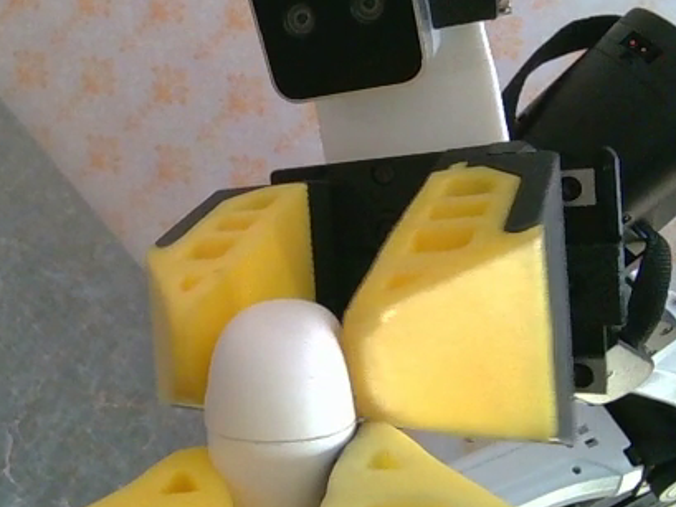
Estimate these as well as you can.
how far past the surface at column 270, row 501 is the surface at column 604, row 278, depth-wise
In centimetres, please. roughly 7.9 centimeters
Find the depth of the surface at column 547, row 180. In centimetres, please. roughly 12.3 centimeters
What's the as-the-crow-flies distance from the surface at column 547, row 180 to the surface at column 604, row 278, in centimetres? roughly 4.8 centimeters
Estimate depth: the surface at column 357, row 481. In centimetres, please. roughly 7.6 centimeters
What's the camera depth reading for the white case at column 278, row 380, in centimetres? roughly 8.3 centimeters
